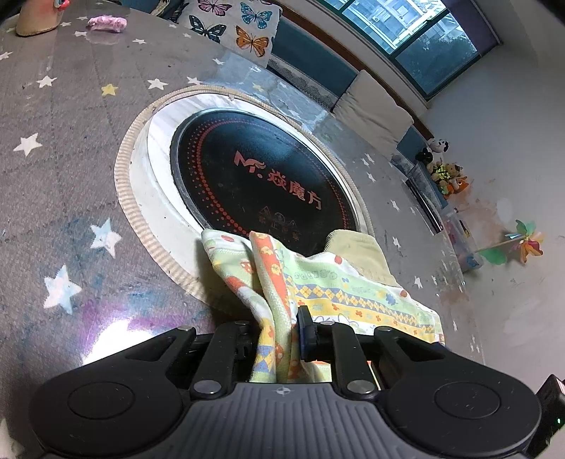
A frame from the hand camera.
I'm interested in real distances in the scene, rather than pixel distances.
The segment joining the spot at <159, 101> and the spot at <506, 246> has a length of 175.3 cm.
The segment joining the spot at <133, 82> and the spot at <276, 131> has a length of 19.5 cm.
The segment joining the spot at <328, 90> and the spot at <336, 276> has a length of 181.7 cm.
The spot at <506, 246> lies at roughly 115.6 cm from the camera.
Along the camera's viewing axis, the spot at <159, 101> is 21.0 cm out.
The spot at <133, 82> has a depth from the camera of 19.9 cm.
